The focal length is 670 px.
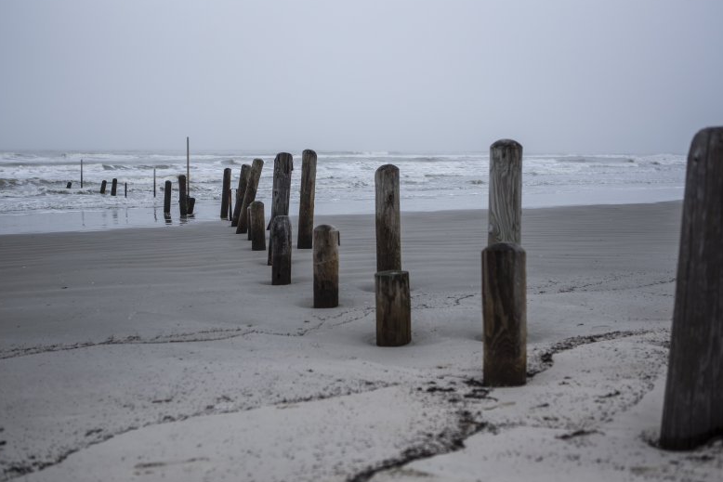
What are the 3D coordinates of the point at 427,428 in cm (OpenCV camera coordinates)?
(28, 79, 285)

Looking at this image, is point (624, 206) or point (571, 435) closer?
point (571, 435)

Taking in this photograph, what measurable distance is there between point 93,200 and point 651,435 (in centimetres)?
2149

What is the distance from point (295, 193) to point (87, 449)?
826 inches

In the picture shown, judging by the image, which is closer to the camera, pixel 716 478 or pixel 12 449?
pixel 716 478

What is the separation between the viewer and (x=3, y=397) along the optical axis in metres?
3.41

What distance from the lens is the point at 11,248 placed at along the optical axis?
1013 cm

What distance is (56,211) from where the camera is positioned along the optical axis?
58.7ft

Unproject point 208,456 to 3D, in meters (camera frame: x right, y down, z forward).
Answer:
(-0.60, 0.84, 2.64)

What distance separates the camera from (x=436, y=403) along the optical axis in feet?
10.4

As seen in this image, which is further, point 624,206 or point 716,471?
point 624,206

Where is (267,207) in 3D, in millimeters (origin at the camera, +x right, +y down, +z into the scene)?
(-2589, -919, 18465)

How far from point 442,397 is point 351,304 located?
2.62 metres

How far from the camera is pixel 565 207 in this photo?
55.5ft

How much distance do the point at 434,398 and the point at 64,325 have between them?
10.6 ft

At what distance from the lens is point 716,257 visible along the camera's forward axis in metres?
2.37

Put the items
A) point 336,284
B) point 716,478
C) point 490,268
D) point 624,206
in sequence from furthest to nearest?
1. point 624,206
2. point 336,284
3. point 490,268
4. point 716,478

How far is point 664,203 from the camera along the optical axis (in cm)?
1792

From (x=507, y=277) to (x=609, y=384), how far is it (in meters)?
0.74

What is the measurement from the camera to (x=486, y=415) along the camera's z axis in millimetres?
2986

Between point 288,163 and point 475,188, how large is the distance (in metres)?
17.6

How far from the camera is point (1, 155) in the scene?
4885 cm

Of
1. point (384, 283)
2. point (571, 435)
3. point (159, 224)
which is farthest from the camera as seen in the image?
point (159, 224)
